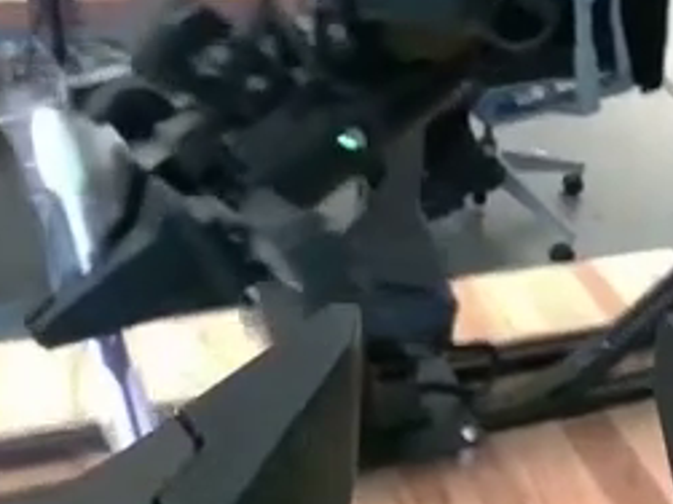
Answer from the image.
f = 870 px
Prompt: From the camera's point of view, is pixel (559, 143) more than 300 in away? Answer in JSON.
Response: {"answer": false}

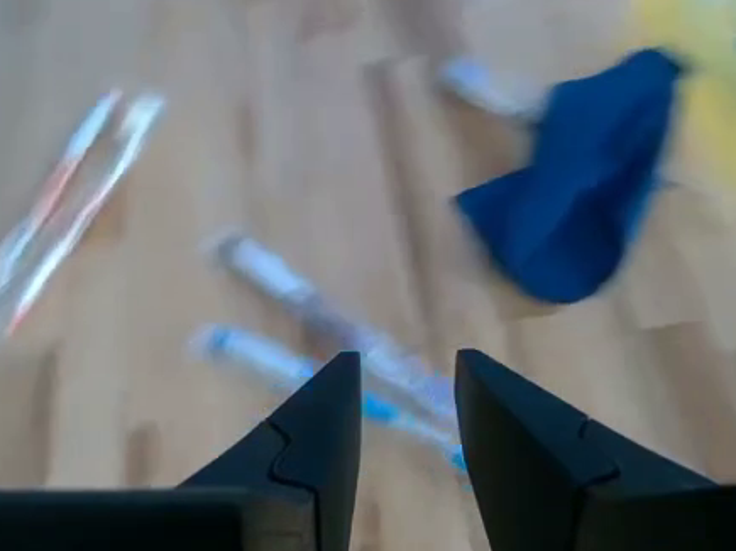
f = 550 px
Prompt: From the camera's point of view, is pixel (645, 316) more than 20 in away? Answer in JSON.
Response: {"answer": false}

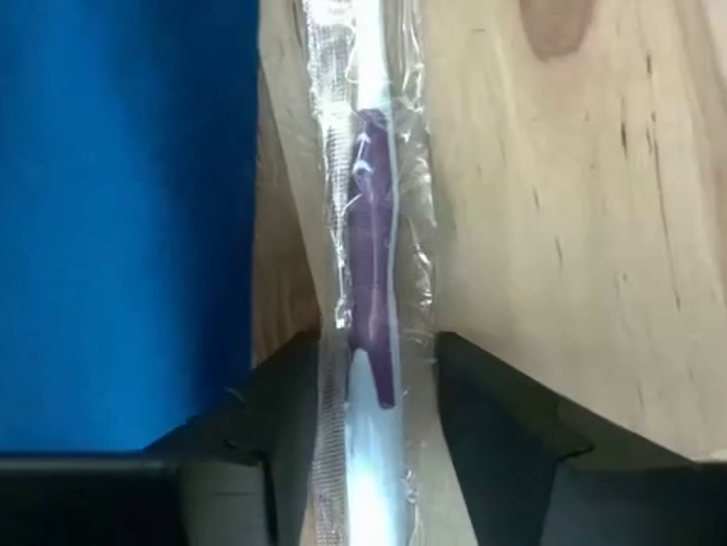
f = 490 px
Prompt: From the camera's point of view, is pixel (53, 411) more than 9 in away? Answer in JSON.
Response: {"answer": false}

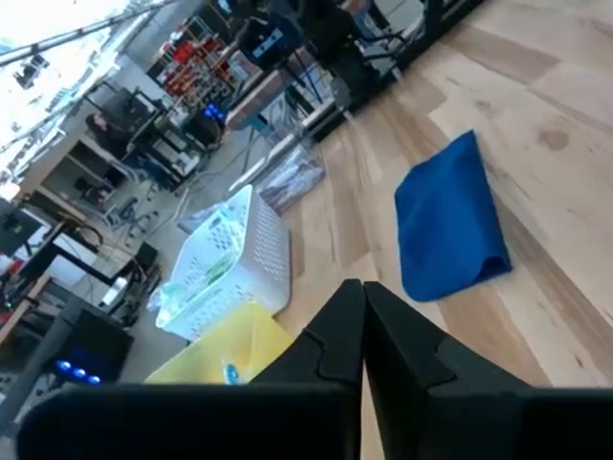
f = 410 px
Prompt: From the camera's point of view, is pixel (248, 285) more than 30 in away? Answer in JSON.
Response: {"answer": false}

